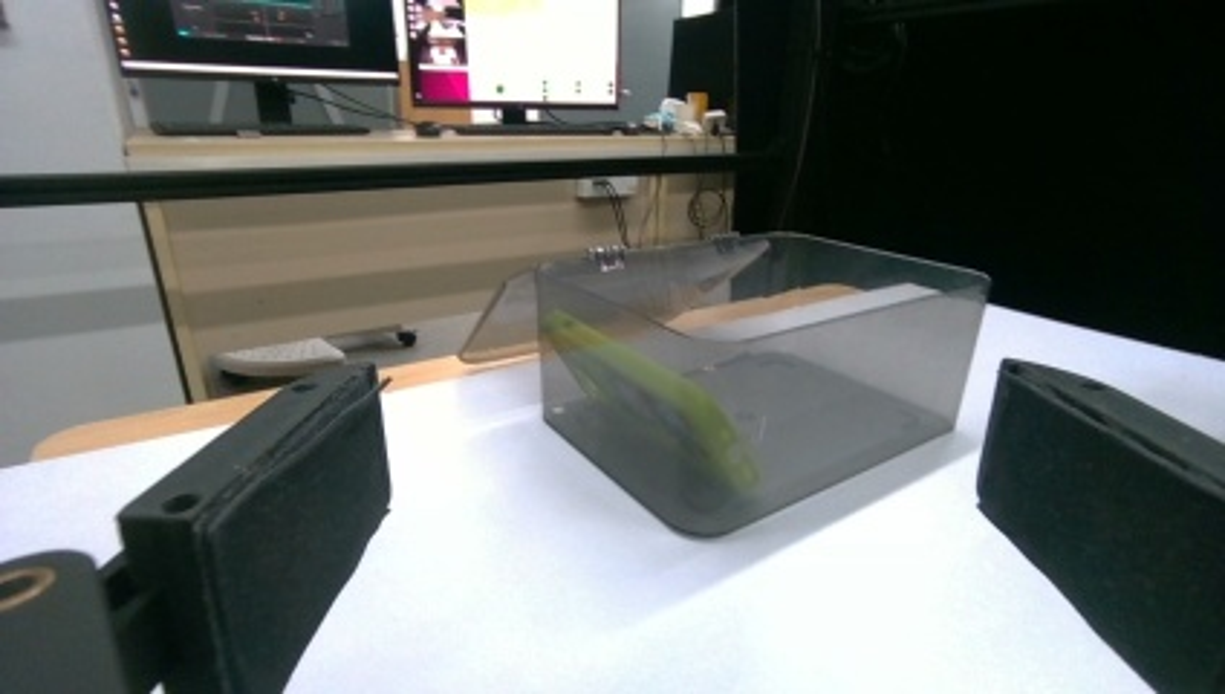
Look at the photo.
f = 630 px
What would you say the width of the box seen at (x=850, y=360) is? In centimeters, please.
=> Approximately 25.7cm.
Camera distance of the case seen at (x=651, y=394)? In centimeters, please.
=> Approximately 28.6cm.
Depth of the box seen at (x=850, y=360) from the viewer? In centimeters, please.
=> Approximately 30.2cm.
